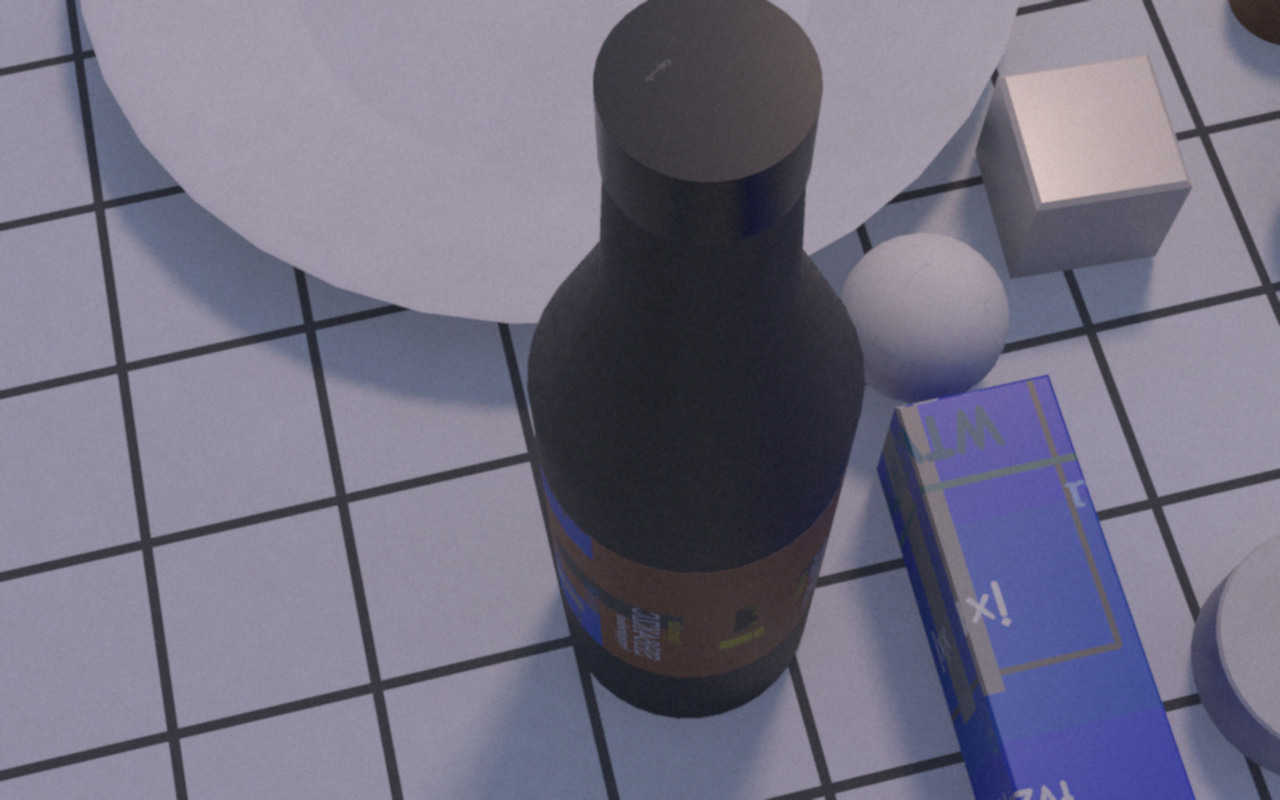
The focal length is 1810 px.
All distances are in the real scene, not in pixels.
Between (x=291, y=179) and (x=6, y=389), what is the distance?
9.2 cm

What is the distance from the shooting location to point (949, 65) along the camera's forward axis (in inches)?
19.07

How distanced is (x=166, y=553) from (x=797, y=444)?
21.3 cm

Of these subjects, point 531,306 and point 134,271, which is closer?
point 531,306

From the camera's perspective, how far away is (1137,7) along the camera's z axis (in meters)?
0.515

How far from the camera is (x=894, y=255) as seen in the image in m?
0.441

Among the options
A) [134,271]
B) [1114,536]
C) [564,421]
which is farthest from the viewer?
[134,271]

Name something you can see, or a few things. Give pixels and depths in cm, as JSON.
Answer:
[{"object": "ball", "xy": [926, 316], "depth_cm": 43.2}]

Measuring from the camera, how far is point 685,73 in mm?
236

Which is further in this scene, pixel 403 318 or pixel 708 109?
pixel 403 318

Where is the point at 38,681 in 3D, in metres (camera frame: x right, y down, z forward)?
(-0.147, 0.069, 0.442)

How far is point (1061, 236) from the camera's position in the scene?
46.2 centimetres

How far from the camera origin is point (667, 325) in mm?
269

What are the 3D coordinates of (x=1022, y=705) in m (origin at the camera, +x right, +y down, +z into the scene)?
(0.083, 0.067, 0.394)

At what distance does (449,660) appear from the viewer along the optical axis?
443 mm

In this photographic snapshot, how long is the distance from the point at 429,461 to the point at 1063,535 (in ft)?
0.524

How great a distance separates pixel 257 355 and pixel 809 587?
0.565 feet

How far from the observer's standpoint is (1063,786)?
1.271 ft
